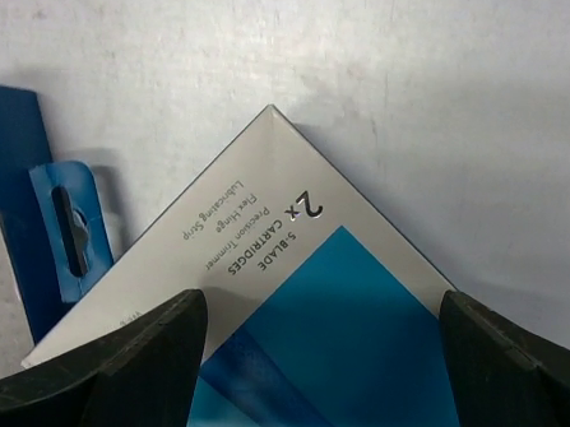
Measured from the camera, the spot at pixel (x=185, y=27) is 18.6 centimetres away.
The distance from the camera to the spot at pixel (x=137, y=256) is 15.3 centimetres.
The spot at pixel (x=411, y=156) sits 17.5 centimetres from the camera.
